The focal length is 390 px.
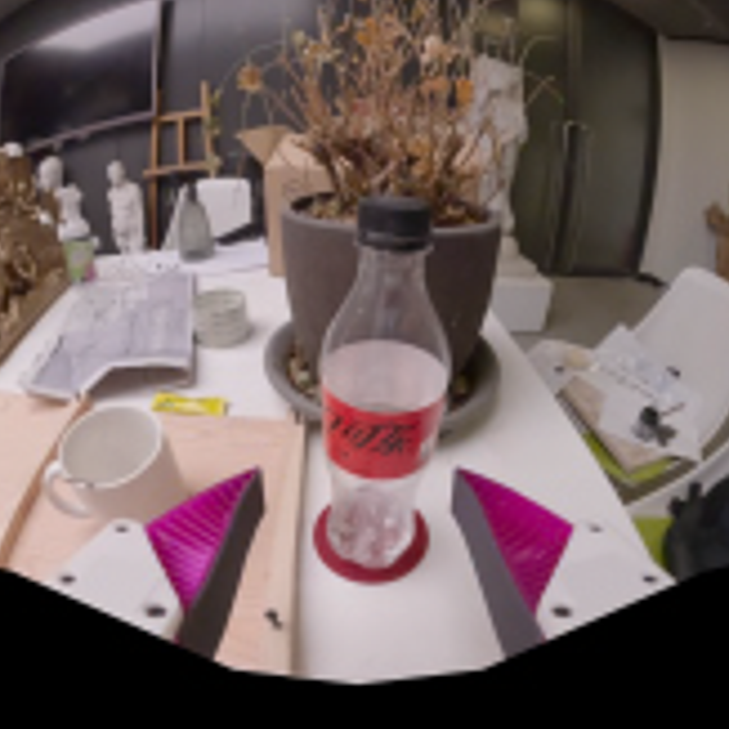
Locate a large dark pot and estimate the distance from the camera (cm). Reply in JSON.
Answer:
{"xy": [319, 270], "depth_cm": 31.8}

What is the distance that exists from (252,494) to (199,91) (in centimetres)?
246.6

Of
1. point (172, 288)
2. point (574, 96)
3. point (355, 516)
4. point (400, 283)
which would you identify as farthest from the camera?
point (574, 96)

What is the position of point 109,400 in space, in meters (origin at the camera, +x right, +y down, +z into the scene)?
(-0.306, 0.050, 0.397)

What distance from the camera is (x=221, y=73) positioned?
1693mm

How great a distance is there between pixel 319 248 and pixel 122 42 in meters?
2.516

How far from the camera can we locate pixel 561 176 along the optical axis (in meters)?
2.516

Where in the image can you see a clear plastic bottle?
(386,395)

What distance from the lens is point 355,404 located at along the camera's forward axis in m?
0.169

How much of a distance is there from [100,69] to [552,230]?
138.34 inches

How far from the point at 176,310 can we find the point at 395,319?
1.671 feet

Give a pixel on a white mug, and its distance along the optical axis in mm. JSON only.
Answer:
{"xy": [109, 453], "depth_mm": 271}

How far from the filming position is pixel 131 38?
52.68 inches

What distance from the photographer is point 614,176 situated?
8.333 feet

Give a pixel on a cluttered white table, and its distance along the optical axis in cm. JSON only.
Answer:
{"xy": [351, 601], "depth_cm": 24.1}

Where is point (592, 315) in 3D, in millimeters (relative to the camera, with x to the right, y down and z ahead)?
(1601, -311, 2391)

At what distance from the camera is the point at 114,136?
5.813 feet

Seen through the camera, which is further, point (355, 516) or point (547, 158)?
point (547, 158)

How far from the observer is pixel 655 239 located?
279.5 centimetres

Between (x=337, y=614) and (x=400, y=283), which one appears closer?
(x=400, y=283)

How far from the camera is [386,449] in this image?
0.179 metres
